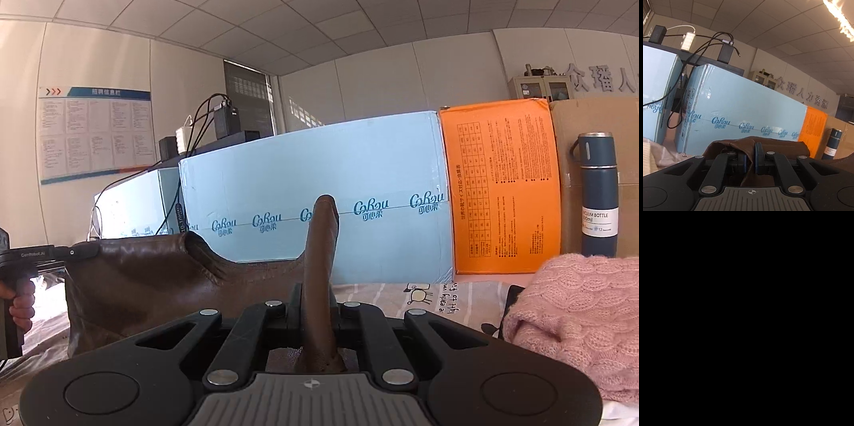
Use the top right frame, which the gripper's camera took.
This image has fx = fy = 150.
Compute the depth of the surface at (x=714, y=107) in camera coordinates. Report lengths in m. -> About 0.380 m
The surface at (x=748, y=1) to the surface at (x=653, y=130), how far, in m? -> About 2.645 m
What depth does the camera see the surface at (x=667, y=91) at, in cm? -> About 33.0 cm
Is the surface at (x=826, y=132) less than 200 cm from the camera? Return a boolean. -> True
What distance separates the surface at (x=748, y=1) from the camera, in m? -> About 2.140 m
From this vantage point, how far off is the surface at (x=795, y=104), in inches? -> About 22.2 in
